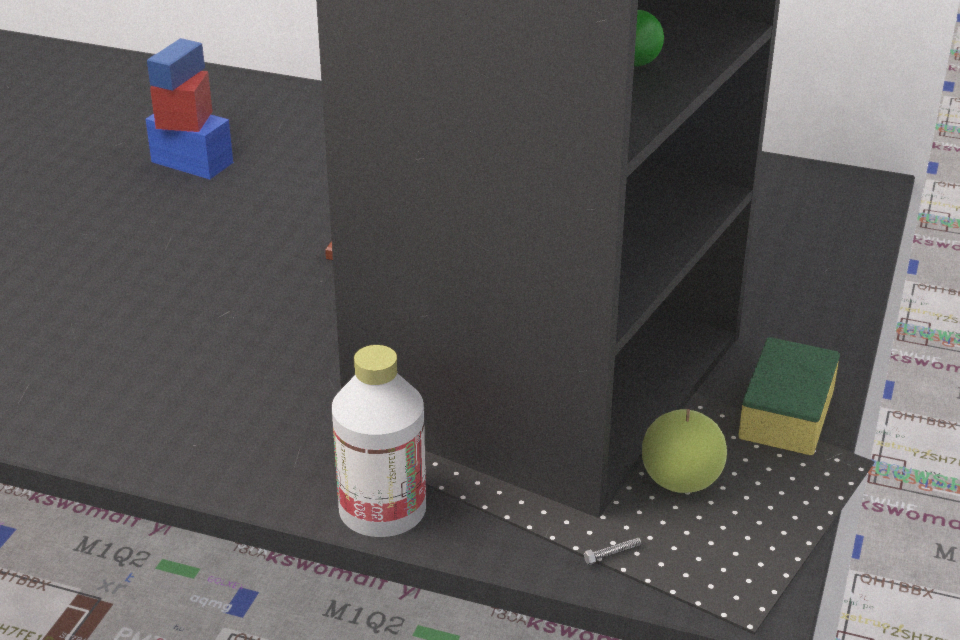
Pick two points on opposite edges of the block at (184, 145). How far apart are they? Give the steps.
Real size ≈ 8.6 cm
Edges: (149, 145), (231, 147)
Apparent size = √((231 − 149)² + (147 − 145)²) = 82 px
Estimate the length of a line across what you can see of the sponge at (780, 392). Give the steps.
Real size ≈ 6.3 cm
Edges: (748, 385), (828, 404)
Apparent size = √((828 − 748)² + (404 − 385)²) = 82 px
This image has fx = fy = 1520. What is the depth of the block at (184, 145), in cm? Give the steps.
Depth = focal length × real size / apparent size = 1520 × 8.6 / 82 = 159.4 cm
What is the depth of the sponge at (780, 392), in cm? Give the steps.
Depth = focal length × real size / apparent size = 1520 × 6.3 / 82 = 116.8 cm
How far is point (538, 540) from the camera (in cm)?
112.6
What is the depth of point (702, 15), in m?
1.170
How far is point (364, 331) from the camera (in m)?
1.172
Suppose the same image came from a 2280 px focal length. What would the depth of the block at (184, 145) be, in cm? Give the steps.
Depth = focal length × real size / apparent size = 2280 × 8.6 / 82 = 239.1 cm
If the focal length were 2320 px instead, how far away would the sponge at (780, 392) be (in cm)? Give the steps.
Depth = focal length × real size / apparent size = 2320 × 6.3 / 82 = 178.2 cm
